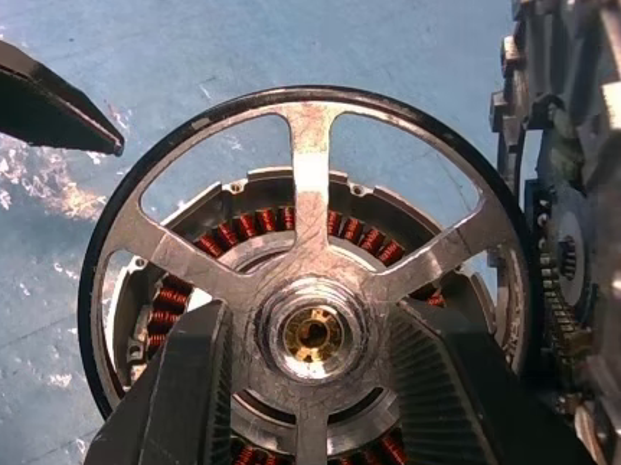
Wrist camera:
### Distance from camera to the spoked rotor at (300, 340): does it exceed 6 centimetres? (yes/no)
Yes

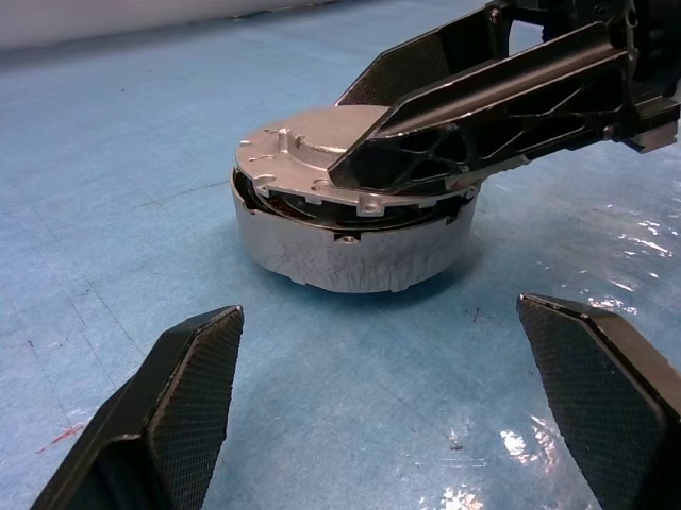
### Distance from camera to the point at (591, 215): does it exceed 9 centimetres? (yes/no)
Yes

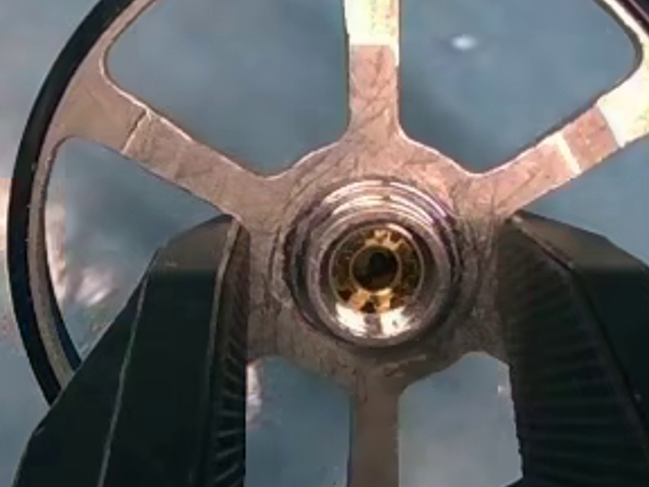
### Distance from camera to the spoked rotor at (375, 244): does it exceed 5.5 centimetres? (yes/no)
Yes

